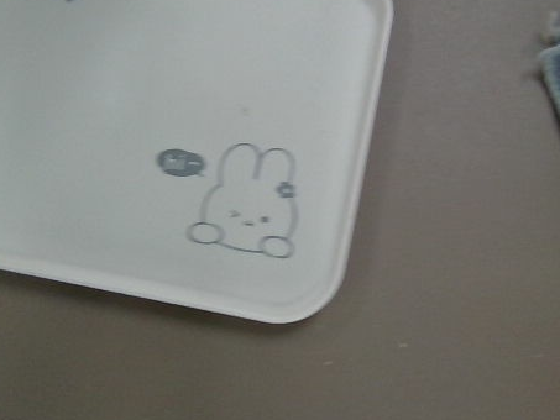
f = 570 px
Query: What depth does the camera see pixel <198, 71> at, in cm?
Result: approximately 34.6cm
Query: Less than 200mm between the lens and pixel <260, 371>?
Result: no
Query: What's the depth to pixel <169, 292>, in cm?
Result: approximately 31.1cm
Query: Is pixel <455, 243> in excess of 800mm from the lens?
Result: no
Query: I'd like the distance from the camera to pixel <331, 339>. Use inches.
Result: approximately 12.3in
